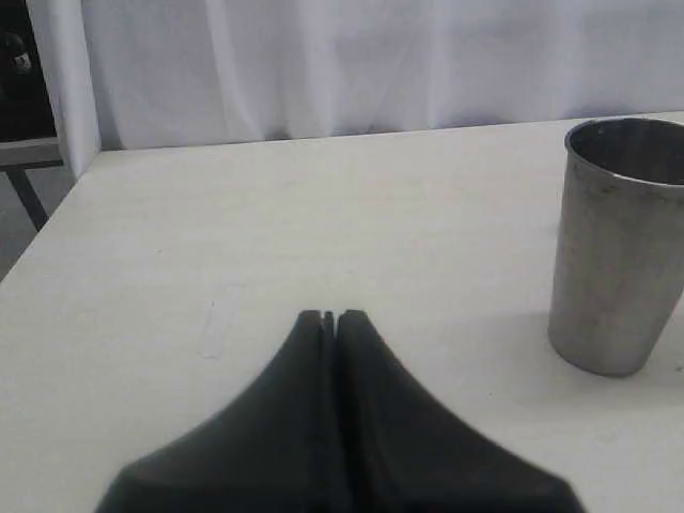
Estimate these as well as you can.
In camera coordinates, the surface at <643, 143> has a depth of 31.9 cm.
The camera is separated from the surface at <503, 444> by 30.3 cm.
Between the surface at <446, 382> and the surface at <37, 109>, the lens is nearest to the surface at <446, 382>.
